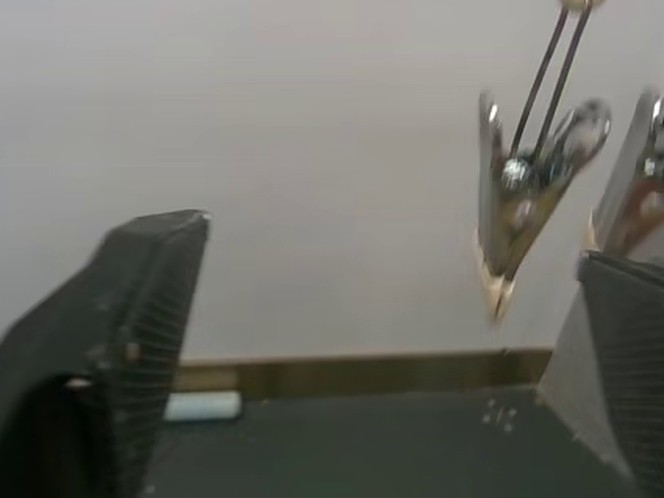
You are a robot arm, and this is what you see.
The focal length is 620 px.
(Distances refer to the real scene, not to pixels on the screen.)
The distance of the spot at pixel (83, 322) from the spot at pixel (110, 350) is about 0.005 m.
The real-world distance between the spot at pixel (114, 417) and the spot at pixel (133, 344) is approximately 0.008 m.
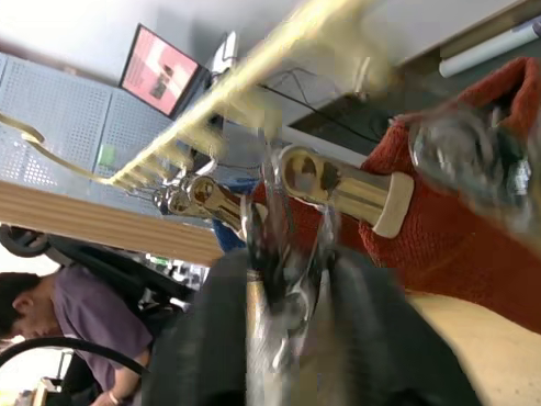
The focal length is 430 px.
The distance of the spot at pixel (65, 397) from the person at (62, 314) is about 1.154 m.
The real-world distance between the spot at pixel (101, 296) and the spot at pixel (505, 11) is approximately 1.288 m.
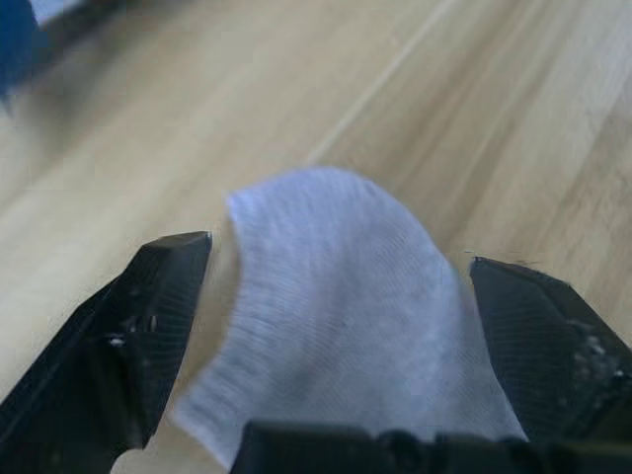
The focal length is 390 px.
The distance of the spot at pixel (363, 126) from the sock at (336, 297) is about 0.077 m.
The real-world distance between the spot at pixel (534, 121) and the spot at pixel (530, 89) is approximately 0.017 m.
